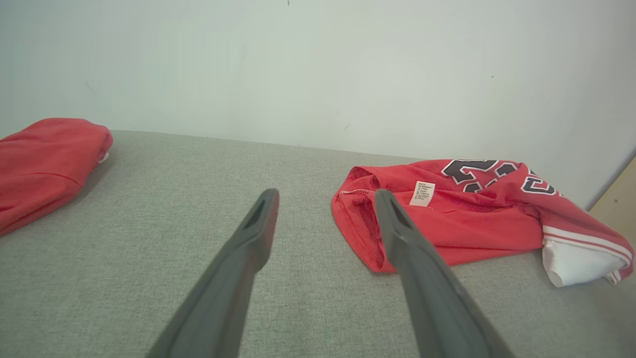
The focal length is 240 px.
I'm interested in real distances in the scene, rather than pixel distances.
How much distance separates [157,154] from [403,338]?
0.380 meters

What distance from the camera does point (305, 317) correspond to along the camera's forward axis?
18.7cm

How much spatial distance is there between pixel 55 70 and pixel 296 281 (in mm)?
683

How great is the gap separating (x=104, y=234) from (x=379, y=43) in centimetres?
62.4

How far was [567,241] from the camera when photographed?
0.278m

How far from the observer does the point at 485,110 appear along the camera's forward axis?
701mm

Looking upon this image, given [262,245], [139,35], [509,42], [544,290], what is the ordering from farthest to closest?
[509,42] → [139,35] → [544,290] → [262,245]

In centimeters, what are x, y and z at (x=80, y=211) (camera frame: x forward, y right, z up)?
(22.8, -23.7, -2.2)

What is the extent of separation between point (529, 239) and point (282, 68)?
555 mm

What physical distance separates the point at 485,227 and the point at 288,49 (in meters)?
0.515

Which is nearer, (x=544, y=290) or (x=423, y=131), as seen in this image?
(x=544, y=290)

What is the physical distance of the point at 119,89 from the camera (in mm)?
512

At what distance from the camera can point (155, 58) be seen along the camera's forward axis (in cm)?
49.7

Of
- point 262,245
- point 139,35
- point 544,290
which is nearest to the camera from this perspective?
point 262,245

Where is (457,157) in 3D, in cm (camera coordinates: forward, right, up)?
(77.0, 45.3, 10.1)

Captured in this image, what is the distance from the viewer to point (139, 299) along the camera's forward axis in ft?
0.571

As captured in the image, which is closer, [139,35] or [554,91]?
[139,35]

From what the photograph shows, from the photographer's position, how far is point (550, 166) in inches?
34.20

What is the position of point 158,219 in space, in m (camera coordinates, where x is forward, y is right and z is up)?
(0.236, -0.160, -0.031)

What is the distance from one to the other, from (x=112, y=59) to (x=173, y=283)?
0.556m

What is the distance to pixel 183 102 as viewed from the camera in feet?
1.803

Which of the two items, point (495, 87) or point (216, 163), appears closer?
point (216, 163)

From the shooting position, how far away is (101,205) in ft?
0.782
